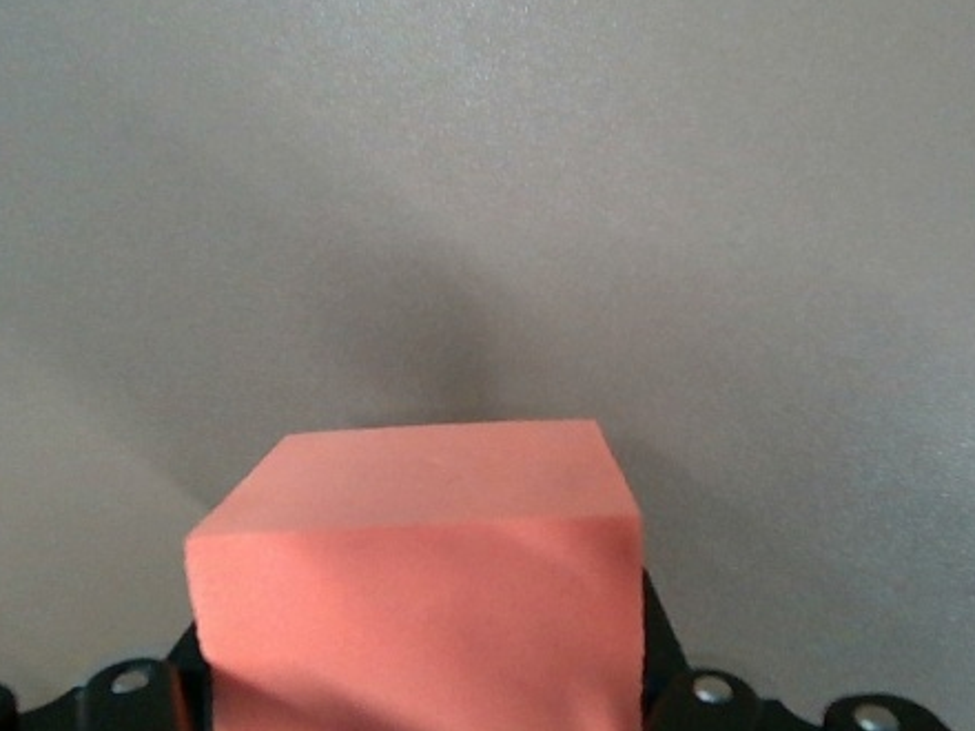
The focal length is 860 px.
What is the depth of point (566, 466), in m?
0.140
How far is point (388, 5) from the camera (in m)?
0.202
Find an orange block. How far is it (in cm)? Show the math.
Location: (417, 596)
Edge pixels: (196, 622), (641, 622)
Size in the image = 641 - 196 = 445 px
Actual size ≈ 6.1 cm
Distance from the camera = focal length · actual size / size in the image = 860 · 6.1 / 445 = 11.8 cm
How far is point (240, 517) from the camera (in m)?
0.124
